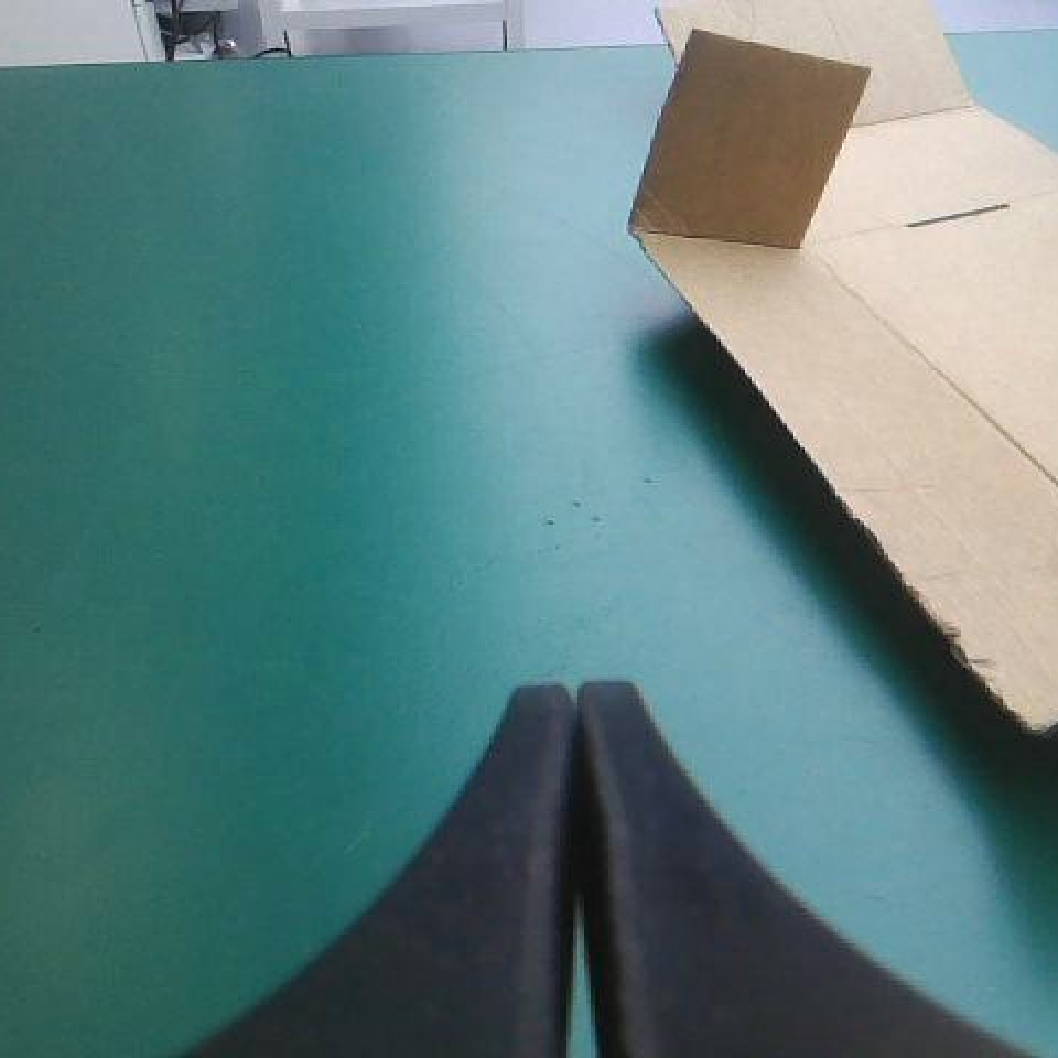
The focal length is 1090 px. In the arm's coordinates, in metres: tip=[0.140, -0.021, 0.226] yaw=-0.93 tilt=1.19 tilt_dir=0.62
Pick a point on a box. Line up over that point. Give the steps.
Box: at (1012, 375)
Where the gripper would land: below the picture
Offset right in the picture ≈ 0.181 m
Offset up in the picture ≈ 0.270 m
Picture right, in the arm's axes = (cos(yaw), sin(yaw)) = (cos(-0.93), sin(-0.93)) = (0.598, -0.802)
Picture up, in the arm's axes = (-sin(yaw), cos(yaw)) = (0.802, 0.598)
Move = offset right × picture right + offset up × picture up = 0.181 × (0.598, -0.802) + 0.270 × (0.802, 0.598) = (0.325, 0.016) m
Target = tip + move = (0.140, -0.021) + (0.325, 0.016) = (0.465, -0.005) m
Distance to move = √(0.325² + 0.016²) = 0.325 m
Lined up before the move (within 0.02 m)? 0.325 ≥ 0.02, so no
